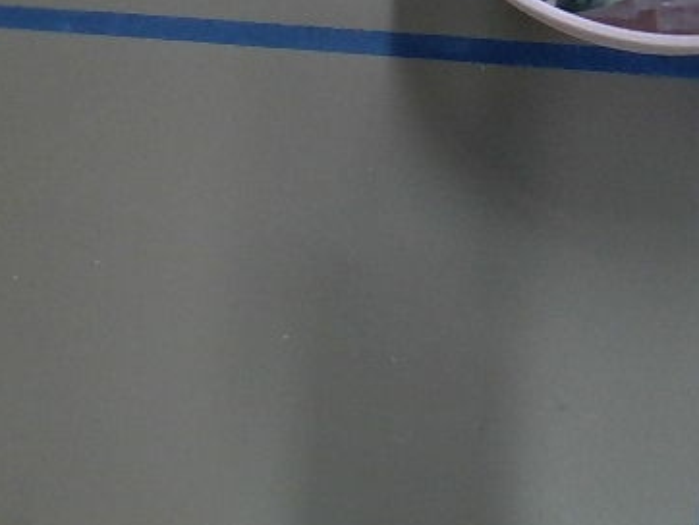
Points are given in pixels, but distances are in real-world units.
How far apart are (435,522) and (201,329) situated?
0.13 metres

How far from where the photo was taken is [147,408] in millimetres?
390

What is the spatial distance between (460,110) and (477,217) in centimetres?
4.3

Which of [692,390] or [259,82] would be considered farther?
[259,82]

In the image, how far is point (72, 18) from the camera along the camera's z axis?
1.313 ft

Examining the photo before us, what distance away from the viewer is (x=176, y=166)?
388mm

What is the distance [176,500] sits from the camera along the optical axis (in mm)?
386

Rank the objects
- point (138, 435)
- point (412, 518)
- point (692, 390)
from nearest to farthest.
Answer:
point (692, 390)
point (412, 518)
point (138, 435)

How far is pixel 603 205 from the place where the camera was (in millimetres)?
346

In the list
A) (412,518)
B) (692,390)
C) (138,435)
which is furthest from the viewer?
(138,435)

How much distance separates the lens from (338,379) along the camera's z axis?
37.0 centimetres

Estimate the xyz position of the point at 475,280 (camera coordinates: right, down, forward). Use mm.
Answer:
(51, 7, 357)

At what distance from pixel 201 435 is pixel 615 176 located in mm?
202

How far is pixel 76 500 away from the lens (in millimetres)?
397

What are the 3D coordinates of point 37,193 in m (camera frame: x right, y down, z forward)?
(-0.135, -0.030, 0.403)

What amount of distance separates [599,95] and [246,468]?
0.21m

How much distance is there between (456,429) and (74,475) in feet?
0.55

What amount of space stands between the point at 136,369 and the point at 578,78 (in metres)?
0.22

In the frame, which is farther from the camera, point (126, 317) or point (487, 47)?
point (126, 317)

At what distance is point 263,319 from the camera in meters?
0.38

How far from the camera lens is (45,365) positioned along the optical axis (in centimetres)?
40.1

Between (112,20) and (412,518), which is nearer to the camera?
(412,518)

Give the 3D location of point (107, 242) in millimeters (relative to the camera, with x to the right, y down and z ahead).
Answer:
(-104, -9, 395)
